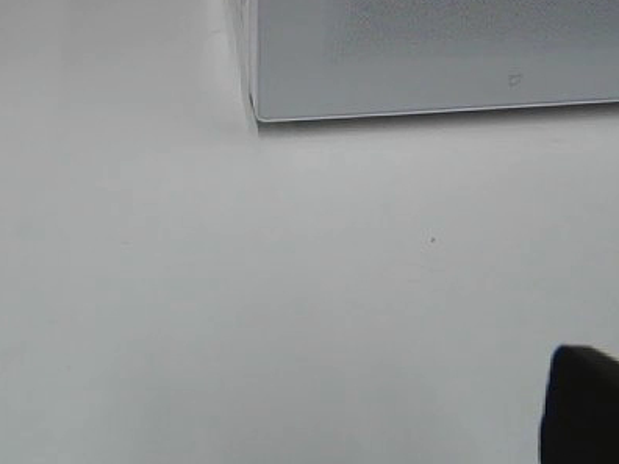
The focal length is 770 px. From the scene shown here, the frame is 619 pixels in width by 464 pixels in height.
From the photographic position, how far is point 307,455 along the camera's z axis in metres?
0.378

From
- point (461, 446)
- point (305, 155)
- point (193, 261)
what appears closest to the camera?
point (461, 446)

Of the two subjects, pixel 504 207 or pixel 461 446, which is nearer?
pixel 461 446

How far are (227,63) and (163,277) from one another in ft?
0.679

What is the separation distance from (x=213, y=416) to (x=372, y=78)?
0.240 metres

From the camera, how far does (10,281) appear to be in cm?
43.7

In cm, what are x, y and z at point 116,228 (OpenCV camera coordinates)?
(-11.9, -0.2, 46.7)

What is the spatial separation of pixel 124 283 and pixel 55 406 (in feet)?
0.270

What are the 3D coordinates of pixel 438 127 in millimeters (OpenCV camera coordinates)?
(88, -72, 540)

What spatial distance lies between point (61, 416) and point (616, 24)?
0.399 meters

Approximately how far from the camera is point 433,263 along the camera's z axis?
0.461 m

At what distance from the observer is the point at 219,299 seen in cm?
43.6

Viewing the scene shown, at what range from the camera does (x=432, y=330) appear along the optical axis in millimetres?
429

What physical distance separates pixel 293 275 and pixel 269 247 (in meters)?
0.025

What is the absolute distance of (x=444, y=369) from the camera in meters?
0.414

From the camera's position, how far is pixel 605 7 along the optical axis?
19.02 inches

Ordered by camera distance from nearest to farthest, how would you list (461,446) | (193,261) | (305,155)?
(461,446)
(193,261)
(305,155)

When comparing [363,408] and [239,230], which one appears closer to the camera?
[363,408]

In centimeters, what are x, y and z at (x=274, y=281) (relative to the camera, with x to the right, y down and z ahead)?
(-2.0, 2.9, 44.6)

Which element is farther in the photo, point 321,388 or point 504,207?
point 504,207

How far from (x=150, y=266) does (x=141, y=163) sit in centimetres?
8.9

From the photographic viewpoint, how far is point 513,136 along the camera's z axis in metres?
0.537

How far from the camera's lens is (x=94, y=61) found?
57.7 cm
